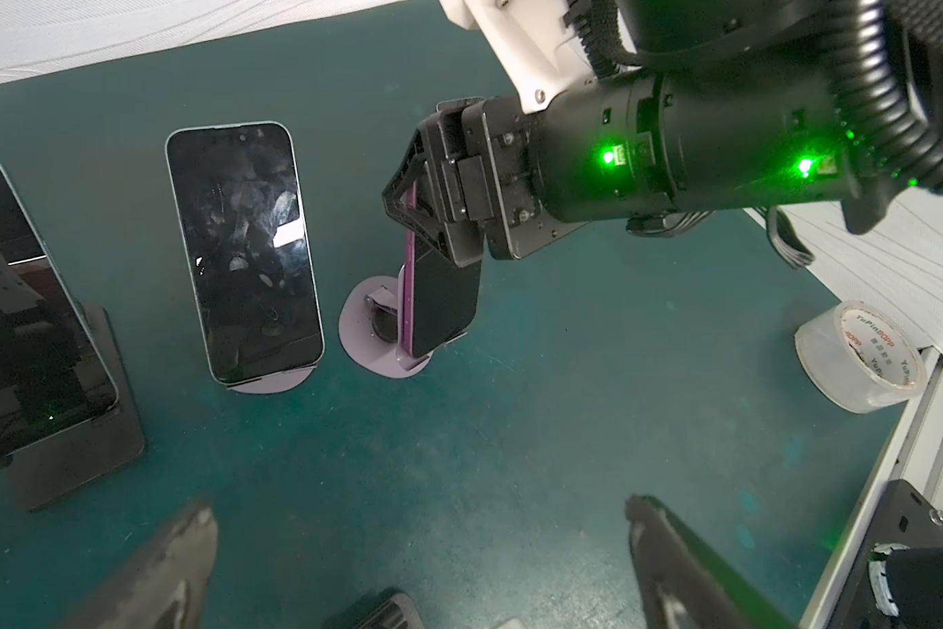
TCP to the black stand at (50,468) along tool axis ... 13.9 cm
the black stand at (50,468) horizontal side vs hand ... Left
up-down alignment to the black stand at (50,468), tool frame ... 14.0 cm down
